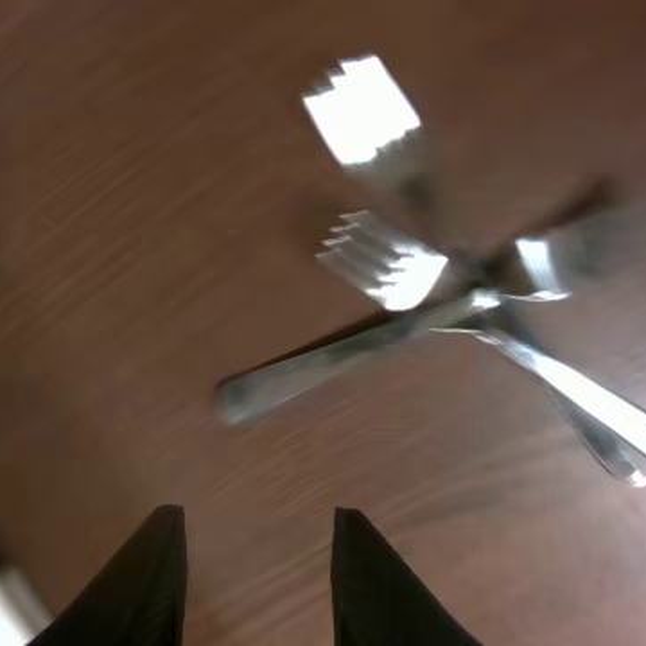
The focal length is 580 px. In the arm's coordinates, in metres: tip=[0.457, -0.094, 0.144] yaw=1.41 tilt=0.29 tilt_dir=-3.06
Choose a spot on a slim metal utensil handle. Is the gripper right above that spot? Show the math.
Slim metal utensil handle: pixel (270, 384)
Going straight down, the gripper lands at: (278, 351)
Error right in the image ≈ -0.004 m
Error up in the image ≈ -0.015 m
Image right, in the arm's axes = (cos(yaw), sin(yaw)) = (cos(1.41), sin(1.41)) = (0.160, 0.987)
Image up, in the arm's axes = (-sin(yaw), cos(yaw)) = (-0.987, 0.160)
Move = error right · image right + error up · image up = -0.004 · (0.160, 0.987) + (-0.015) · (-0.987, 0.160) = (0.014, -0.006) m
Target = tip + move = (0.457, -0.094) + (0.014, -0.006) = (0.471, -0.100) m
Length of the move = √(0.014² + (-0.006)²) = 0.015 m
Lined up (within 0.02 m)? 0.015 < 0.02, so yes
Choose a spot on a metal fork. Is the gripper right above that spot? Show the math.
Metal fork: pixel (377, 252)
Going straight down, the gripper lands at: (278, 351)
Error right in the image ≈ 0.039 m
Error up in the image ≈ 0.042 m
Image right, in the arm's axes = (cos(yaw), sin(yaw)) = (cos(1.41), sin(1.41)) = (0.160, 0.987)
Image up, in the arm's axes = (-sin(yaw), cos(yaw)) = (-0.987, 0.160)
Move = error right · image right + error up · image up = 0.039 · (0.160, 0.987) + 0.042 · (-0.987, 0.160) = (-0.035, 0.045) m
Target = tip + move = (0.457, -0.094) + (-0.035, 0.045) = (0.422, -0.049) m
Length of the move = √((-0.035)² + 0.045²) = 0.057 m
Lined up (within 0.02 m)? 0.057 ≥ 0.02, so no
